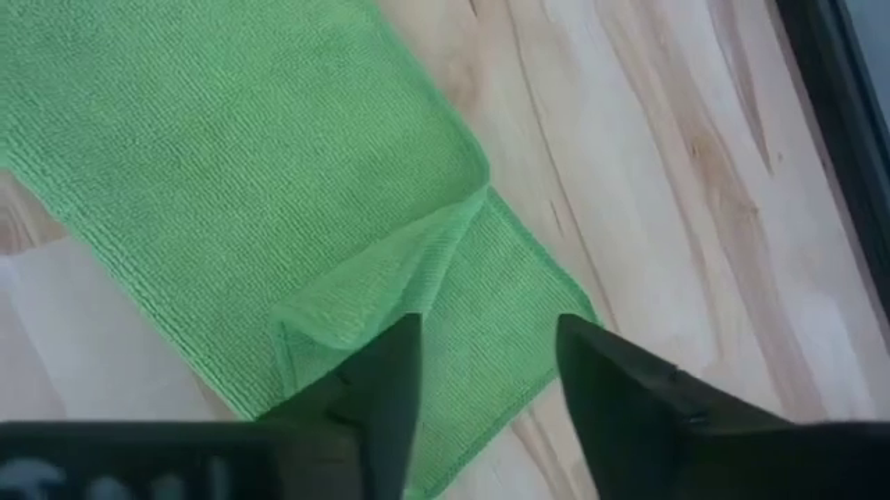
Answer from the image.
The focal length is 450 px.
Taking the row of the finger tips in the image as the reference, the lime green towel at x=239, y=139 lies above it.
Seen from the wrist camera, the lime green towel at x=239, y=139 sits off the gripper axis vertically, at 0.035 meters up.
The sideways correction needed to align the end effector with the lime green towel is 0.097 meters to the left.
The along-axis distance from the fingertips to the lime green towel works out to 0.096 meters.
